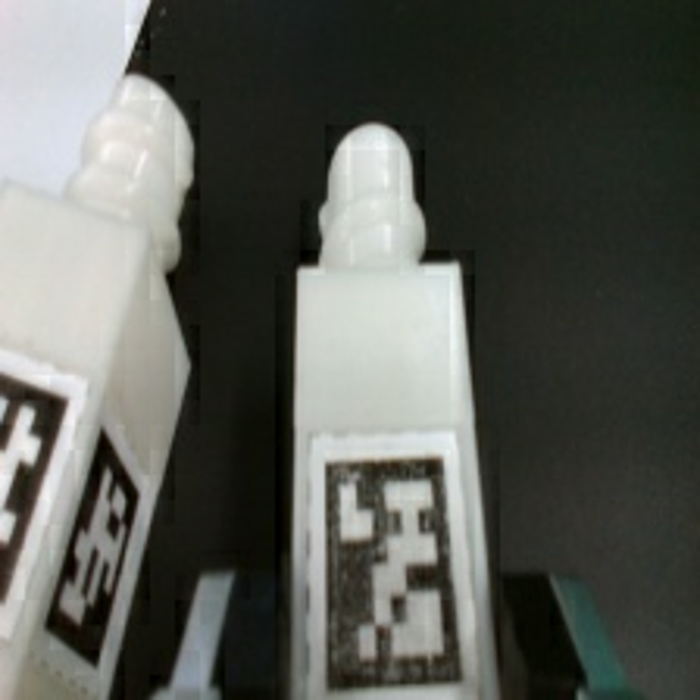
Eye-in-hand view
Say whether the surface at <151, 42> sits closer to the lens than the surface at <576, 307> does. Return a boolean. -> false
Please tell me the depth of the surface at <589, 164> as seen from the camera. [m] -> It's about 0.141 metres away.
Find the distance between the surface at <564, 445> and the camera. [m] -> Approximately 0.116 metres.
